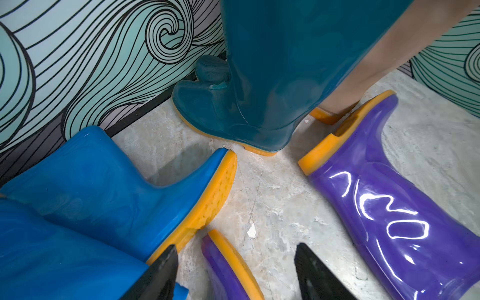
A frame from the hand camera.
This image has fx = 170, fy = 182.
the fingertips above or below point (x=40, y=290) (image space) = Above
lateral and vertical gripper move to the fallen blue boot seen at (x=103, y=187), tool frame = Left by 20.2 cm / down by 7.0 cm
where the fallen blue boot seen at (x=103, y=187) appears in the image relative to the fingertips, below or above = Above
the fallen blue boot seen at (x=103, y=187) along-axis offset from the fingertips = 14.5 cm
